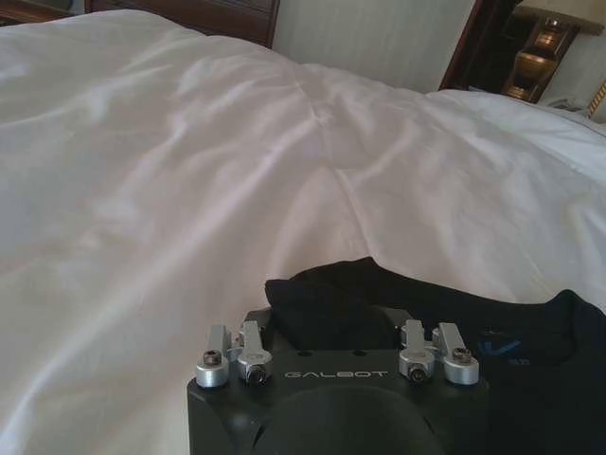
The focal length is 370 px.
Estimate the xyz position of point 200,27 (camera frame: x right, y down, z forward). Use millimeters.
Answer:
(-666, -1307, 2357)

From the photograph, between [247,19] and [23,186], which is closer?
[23,186]

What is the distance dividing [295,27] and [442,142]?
2641 mm

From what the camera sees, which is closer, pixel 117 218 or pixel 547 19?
pixel 117 218

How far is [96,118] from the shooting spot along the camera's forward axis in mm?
376

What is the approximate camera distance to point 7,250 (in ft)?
0.711

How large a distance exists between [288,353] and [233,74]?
659 millimetres

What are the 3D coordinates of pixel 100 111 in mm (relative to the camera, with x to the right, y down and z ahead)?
(-218, -129, 395)

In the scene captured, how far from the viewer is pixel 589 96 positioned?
6.301 feet

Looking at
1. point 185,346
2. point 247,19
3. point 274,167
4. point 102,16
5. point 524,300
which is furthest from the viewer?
point 247,19

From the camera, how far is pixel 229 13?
234.8 cm

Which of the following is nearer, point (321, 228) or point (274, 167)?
point (321, 228)

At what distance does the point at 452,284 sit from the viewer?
0.299 metres

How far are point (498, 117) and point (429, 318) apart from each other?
1.058 m

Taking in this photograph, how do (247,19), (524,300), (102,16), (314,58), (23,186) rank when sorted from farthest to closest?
1. (314,58)
2. (247,19)
3. (102,16)
4. (524,300)
5. (23,186)

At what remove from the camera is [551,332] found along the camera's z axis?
0.270 m

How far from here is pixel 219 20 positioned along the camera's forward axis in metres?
2.360

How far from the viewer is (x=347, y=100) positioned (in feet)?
2.598

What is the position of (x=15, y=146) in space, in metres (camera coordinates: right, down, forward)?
(-0.228, -0.068, 0.291)

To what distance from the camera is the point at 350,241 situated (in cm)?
30.6

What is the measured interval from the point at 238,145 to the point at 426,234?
0.224 meters

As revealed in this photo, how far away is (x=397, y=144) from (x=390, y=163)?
118 millimetres

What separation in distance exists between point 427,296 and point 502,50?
11.233 feet
